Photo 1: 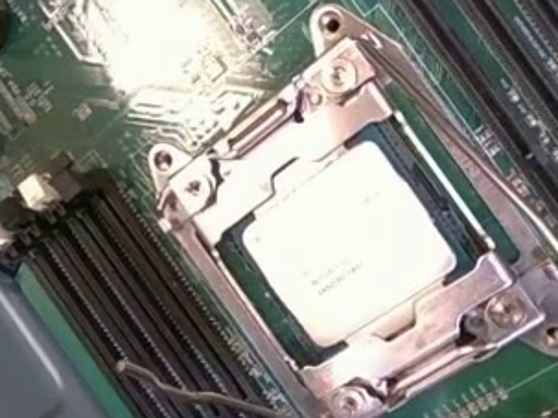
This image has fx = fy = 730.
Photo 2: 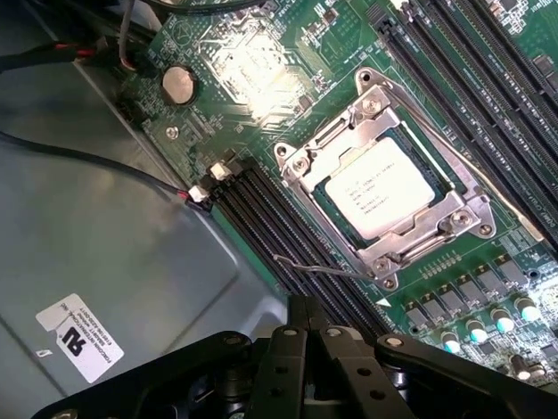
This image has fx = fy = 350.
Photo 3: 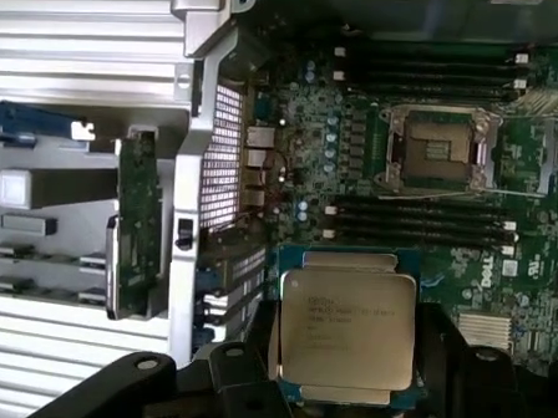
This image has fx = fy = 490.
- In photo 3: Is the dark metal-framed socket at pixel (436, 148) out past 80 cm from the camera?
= no
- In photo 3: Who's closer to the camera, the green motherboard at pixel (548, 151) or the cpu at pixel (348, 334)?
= cpu
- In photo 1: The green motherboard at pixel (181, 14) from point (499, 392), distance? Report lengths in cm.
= 12.8
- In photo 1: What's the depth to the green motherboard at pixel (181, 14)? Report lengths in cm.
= 19.4
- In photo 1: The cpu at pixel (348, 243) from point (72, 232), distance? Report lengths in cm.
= 8.1
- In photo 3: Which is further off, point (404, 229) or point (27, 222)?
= point (27, 222)
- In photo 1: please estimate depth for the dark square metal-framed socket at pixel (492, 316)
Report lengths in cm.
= 17.7
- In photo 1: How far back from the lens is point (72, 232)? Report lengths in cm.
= 20.7
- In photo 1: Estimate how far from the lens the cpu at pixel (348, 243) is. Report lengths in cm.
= 18.2
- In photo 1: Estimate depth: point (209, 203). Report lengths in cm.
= 19.2
